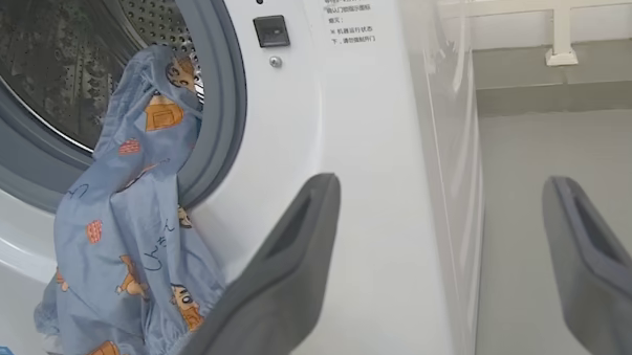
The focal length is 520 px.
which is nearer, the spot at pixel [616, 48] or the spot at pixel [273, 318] the spot at pixel [273, 318]
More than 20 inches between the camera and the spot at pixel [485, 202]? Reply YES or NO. YES
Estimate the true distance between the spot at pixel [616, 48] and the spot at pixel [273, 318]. approx. 52.0 inches
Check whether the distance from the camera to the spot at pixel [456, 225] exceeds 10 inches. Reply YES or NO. YES
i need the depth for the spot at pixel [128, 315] approx. 19.1 inches
